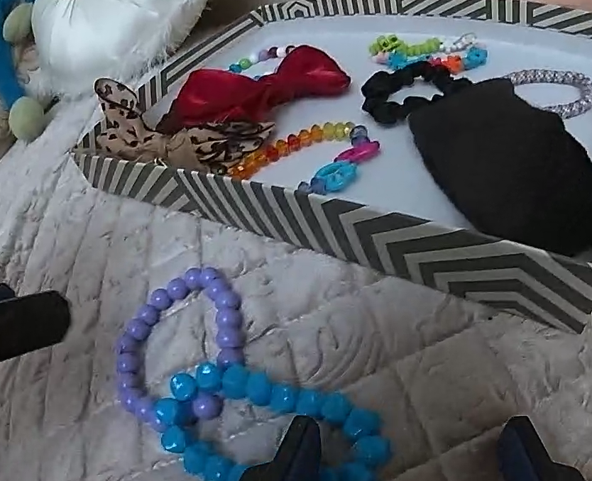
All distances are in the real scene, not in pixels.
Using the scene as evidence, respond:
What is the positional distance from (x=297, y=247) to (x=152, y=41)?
16.08 inches

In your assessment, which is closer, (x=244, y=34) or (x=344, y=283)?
(x=344, y=283)

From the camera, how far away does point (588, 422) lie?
9.8 centimetres

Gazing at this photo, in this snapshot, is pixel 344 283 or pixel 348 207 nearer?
pixel 348 207

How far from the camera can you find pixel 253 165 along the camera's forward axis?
23.4cm

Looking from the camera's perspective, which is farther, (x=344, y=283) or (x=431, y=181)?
(x=431, y=181)

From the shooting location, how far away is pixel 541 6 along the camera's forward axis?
234 millimetres

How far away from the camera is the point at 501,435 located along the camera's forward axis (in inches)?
3.93

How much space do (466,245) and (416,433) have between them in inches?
2.29

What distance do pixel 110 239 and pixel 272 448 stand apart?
0.583 feet

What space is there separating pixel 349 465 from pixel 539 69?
0.839 ft

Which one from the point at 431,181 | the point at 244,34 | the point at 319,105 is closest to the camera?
the point at 431,181

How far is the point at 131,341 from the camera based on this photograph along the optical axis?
179 millimetres

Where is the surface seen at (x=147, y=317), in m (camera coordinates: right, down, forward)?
(-0.067, 0.031, 0.185)

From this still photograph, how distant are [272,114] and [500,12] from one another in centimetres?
17.4

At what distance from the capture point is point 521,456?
0.270ft

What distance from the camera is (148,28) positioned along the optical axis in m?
0.453

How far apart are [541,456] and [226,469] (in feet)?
0.306

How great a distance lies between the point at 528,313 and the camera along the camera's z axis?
12.5cm

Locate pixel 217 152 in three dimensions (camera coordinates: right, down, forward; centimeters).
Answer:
(-4.6, -5.0, 24.4)

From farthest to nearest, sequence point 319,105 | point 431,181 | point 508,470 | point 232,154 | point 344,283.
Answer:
point 319,105 → point 232,154 → point 431,181 → point 344,283 → point 508,470

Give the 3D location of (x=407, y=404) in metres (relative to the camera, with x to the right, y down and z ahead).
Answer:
(0.033, 0.050, 0.124)

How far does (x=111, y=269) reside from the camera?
229 mm
